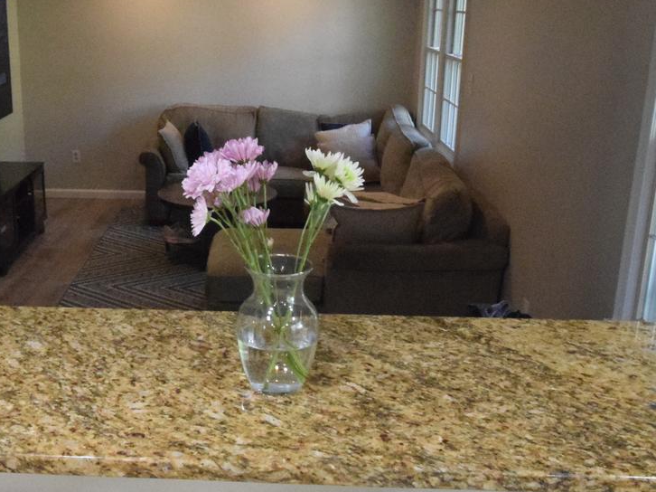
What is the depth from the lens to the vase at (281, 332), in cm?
139.1
